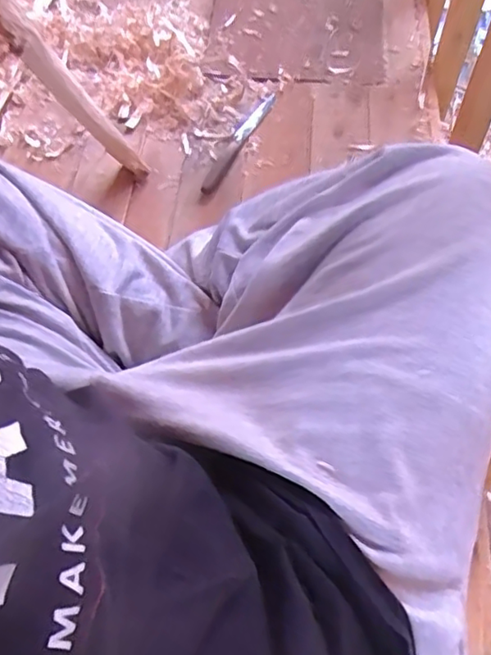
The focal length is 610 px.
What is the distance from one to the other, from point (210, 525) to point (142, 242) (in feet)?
1.02

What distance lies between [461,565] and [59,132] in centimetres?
75.7

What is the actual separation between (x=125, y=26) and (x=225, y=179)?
0.34 metres

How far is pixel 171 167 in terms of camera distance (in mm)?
833

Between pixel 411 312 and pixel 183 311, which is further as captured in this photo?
pixel 183 311

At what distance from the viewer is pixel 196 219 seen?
808 millimetres

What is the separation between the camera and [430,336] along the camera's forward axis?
444 mm

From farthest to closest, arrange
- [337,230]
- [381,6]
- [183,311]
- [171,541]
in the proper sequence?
[381,6] > [183,311] > [337,230] > [171,541]

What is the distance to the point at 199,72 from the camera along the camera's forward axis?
0.89 metres

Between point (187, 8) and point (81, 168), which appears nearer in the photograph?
point (81, 168)

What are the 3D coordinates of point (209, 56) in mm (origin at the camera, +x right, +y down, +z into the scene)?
(-55, -411, 904)

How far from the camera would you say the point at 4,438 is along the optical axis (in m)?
0.20

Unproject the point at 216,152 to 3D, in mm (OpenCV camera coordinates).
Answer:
(-41, -248, 847)

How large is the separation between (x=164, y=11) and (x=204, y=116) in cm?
25.9

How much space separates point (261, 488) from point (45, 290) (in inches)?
10.39

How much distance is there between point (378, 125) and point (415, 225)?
1.391ft

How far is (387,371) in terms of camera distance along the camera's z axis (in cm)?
42.9

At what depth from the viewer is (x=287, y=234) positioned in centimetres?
54.4

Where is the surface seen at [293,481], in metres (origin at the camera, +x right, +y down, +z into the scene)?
(0.031, 0.099, 0.394)

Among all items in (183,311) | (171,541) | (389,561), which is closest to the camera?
(171,541)

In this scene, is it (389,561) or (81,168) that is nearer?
(389,561)

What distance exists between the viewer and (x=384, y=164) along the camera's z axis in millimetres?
529

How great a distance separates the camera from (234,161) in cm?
83.6
